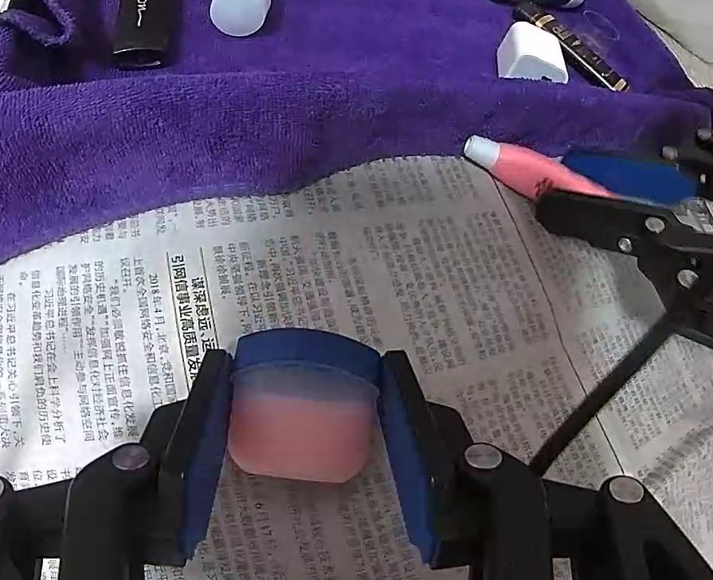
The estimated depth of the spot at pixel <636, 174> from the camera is 174 mm.
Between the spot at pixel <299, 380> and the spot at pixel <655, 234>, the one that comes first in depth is the spot at pixel <299, 380>.
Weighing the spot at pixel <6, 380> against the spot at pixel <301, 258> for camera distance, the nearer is the spot at pixel <6, 380>.
